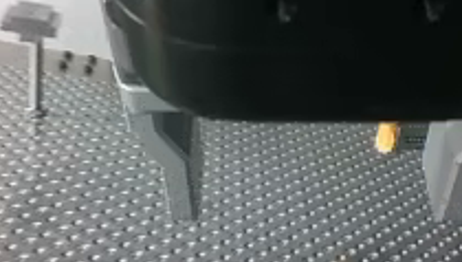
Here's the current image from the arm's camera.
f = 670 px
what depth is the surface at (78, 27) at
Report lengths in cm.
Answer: Approximately 130.9 cm
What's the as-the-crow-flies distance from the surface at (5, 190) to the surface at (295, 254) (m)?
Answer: Approximately 0.246 m
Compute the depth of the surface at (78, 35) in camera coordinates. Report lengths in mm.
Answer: Approximately 1319 mm
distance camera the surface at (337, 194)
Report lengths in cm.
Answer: Approximately 64.6 cm
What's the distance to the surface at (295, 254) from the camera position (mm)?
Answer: Approximately 553 mm
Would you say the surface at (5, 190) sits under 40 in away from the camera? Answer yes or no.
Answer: Yes
